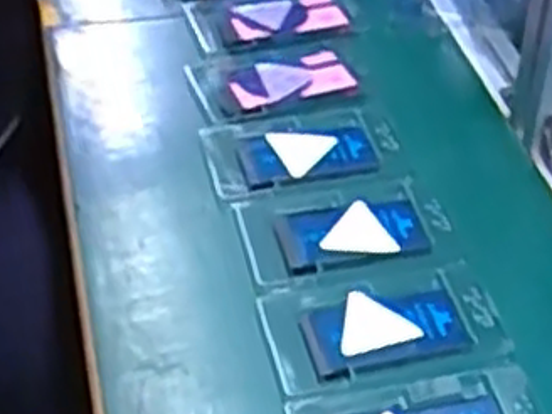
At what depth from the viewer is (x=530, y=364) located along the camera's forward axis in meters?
0.55

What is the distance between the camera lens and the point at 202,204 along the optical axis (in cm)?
65.3

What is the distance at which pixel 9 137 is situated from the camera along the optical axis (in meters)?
0.93

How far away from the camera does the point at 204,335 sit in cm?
57.6

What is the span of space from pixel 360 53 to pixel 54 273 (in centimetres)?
35.3

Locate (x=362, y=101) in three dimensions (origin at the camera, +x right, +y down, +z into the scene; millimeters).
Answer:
(58, -71, 715)

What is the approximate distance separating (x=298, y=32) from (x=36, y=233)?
1.032ft

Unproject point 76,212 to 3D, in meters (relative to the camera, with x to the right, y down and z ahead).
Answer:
(-0.120, 0.004, 0.653)

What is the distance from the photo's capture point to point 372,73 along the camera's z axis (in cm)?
73.3

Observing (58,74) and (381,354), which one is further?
(58,74)

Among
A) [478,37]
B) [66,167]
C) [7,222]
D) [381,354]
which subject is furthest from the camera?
[7,222]

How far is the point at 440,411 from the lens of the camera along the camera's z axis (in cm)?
53.3

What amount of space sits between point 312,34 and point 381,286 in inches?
9.64

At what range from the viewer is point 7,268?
0.92m

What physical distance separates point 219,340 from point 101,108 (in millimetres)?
227

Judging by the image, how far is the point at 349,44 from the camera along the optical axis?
30.15 inches

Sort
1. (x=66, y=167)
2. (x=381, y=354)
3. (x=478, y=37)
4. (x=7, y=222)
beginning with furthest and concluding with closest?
1. (x=7, y=222)
2. (x=478, y=37)
3. (x=66, y=167)
4. (x=381, y=354)

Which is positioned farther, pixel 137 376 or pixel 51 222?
pixel 51 222

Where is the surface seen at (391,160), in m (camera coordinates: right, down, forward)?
(0.073, -0.029, 0.673)

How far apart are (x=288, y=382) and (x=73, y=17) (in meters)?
0.38

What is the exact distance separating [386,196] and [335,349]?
128 mm

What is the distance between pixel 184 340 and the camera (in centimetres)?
57.7
